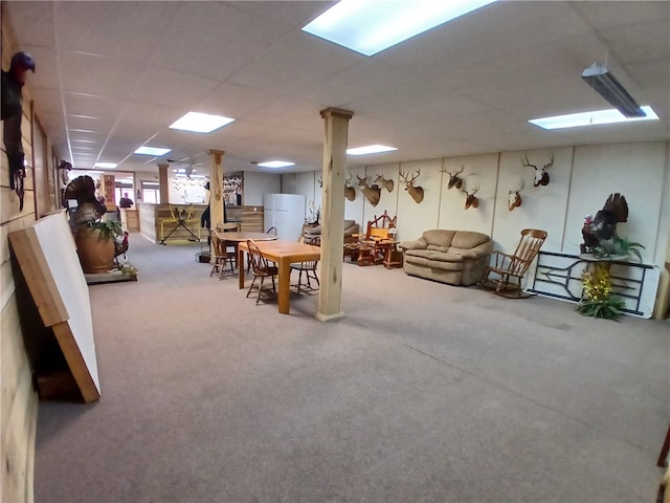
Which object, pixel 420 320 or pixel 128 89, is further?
pixel 420 320

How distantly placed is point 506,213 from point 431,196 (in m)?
1.62

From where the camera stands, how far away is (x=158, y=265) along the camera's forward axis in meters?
6.90

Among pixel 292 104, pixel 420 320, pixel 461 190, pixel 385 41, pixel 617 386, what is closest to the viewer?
pixel 385 41

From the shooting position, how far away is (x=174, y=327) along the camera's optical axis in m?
3.67

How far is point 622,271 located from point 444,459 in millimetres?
4677

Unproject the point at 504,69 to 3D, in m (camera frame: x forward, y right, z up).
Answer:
(2.49, 1.21, 1.30)

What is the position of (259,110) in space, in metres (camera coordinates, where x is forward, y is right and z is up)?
(3.76, -0.82, 1.53)

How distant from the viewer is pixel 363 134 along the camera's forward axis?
16.2 ft

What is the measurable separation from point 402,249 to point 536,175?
2.77 meters

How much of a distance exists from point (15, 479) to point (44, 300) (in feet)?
3.57

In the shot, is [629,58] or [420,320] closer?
[629,58]

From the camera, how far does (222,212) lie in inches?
279

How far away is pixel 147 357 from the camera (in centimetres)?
296

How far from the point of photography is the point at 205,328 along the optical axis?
366 cm

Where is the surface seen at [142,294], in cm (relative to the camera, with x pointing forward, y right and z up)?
(484, -268, -61)

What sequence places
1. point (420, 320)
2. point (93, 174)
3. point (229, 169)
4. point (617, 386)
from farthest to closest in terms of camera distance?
1. point (93, 174)
2. point (229, 169)
3. point (420, 320)
4. point (617, 386)

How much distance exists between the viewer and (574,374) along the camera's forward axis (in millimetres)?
2924

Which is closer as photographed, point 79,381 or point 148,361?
point 79,381

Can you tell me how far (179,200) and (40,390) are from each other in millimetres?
15259

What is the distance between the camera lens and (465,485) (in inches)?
67.9

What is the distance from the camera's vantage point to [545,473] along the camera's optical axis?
6.00ft

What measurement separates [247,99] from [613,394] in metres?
3.97
